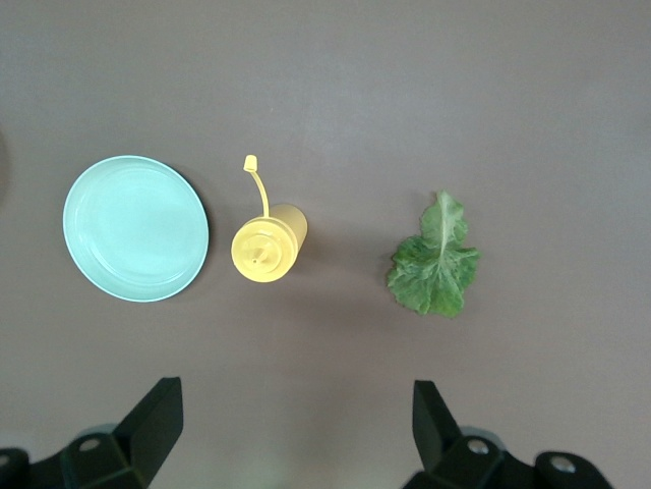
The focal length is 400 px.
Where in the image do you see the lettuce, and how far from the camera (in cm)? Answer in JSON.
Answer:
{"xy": [435, 261], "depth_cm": 52.7}

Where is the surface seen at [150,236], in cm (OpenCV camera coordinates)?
(-24.7, -1.3, 54.4)

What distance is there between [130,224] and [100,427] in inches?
13.15

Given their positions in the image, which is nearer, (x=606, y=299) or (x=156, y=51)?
(x=156, y=51)

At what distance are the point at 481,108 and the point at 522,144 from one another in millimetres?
71

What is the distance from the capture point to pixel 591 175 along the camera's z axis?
510 mm

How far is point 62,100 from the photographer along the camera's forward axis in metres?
0.519

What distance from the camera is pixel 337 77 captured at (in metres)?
0.500

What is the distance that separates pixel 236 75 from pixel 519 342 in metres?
0.533

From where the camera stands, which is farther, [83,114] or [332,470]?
[332,470]

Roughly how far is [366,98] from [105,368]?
54.8 cm

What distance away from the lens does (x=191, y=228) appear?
53.8 centimetres

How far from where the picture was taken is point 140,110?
518mm

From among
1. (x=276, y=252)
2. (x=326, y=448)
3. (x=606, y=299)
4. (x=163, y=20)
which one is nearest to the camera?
(x=276, y=252)

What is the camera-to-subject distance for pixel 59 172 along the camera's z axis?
53.8 cm

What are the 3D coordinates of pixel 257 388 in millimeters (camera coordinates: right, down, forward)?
(-105, 214, 590)

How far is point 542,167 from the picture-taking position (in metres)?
0.511

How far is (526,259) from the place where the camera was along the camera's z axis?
0.536 metres
